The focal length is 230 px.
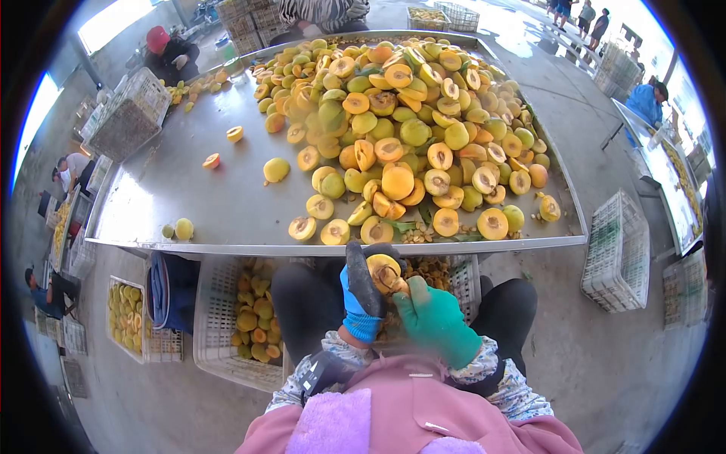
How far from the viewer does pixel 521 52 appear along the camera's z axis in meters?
1.543

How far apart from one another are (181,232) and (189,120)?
682 millimetres

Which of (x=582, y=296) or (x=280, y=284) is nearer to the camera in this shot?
(x=280, y=284)

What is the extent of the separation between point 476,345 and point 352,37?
127.4 centimetres

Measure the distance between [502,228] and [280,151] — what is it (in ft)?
2.056

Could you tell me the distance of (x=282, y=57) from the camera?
70.1cm

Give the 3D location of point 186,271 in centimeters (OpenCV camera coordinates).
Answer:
(-59.5, 14.3, 58.1)

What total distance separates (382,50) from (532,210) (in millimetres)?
560

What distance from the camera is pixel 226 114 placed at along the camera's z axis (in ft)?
2.496

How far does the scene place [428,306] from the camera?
298 mm

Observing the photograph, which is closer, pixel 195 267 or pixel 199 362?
pixel 199 362

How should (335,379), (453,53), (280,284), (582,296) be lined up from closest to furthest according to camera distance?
(335,379) → (280,284) → (453,53) → (582,296)

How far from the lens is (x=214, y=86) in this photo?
0.820 metres

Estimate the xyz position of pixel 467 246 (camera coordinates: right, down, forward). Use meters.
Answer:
(0.194, 0.036, 0.428)

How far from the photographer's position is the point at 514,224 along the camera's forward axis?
1.498 feet

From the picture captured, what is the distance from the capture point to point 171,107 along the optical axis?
859 mm

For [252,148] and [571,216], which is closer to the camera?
[571,216]

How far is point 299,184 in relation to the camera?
572mm

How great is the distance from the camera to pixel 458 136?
1.552 ft

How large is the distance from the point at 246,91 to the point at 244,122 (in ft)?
0.862

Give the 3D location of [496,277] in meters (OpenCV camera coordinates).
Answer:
(0.504, 0.195, 0.805)

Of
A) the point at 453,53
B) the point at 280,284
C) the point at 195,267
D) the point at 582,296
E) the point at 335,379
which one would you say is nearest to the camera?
the point at 335,379

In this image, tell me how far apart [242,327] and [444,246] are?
2.505 ft
